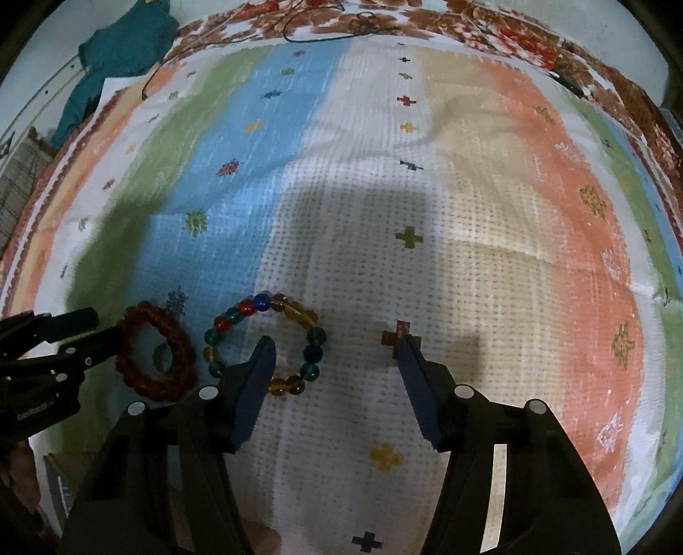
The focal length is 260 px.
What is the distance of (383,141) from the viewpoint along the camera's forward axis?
0.177 meters

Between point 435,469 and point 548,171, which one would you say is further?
point 548,171

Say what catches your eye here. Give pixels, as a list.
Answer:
- teal garment (115,56)
- thin cable (324,38)

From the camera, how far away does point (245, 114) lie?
0.212 meters

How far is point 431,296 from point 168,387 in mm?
159

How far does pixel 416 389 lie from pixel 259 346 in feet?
0.209

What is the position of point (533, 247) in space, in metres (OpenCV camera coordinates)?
(0.125, -0.021, 0.137)

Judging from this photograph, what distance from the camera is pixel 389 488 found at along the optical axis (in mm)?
96

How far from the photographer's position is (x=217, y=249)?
153 mm

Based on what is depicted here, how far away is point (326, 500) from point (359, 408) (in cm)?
5.4

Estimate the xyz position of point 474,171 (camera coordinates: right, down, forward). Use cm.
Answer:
(9.5, -7.7, 16.0)

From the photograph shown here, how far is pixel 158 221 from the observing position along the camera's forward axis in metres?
0.167

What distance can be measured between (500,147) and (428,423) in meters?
0.215

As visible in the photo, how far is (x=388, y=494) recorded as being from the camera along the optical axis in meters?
0.094

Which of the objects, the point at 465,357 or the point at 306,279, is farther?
the point at 306,279

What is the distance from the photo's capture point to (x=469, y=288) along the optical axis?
0.130 m

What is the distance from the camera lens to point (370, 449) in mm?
105

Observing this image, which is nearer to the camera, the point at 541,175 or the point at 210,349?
the point at 210,349
